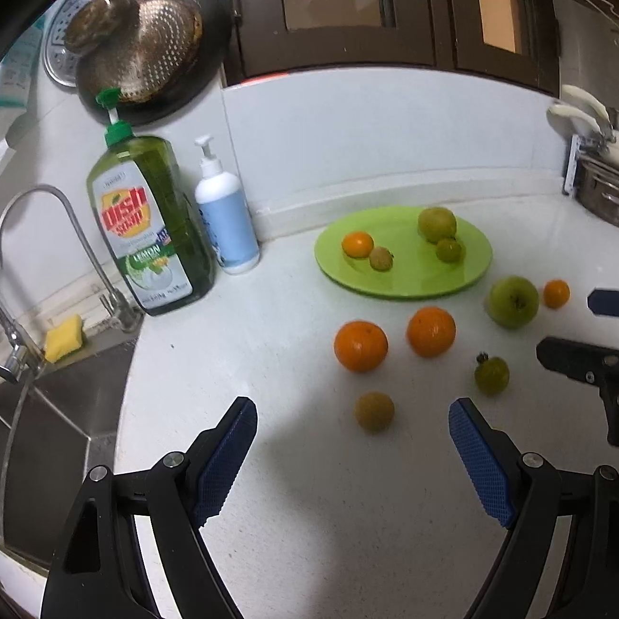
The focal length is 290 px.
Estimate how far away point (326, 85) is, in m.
0.310
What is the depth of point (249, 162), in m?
0.354
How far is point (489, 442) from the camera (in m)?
0.080
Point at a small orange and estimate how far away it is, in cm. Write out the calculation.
Position in the image: (357, 244)
Edges: (341, 244), (374, 244)
Size in pixels = 374 − 341 = 33 px
True size ≈ 3.9 cm
Distance from the camera = focal length × true size ÷ size in pixels = 290 × 3.9 ÷ 33 = 34.3 cm
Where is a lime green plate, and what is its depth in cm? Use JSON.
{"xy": [418, 274], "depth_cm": 32.1}
